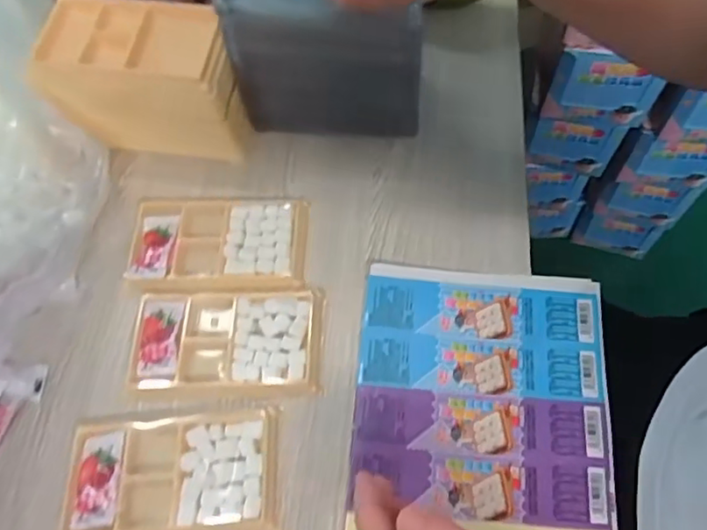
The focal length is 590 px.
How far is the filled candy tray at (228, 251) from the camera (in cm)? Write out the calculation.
Edges: (130, 246), (306, 246)
Actual span ≈ 13.6 cm
Span in pixels = 306 − 130 = 176 px
Distance from the camera = focal length × actual span / span in pixels = 590 × 13.6 / 176 = 45.6 cm
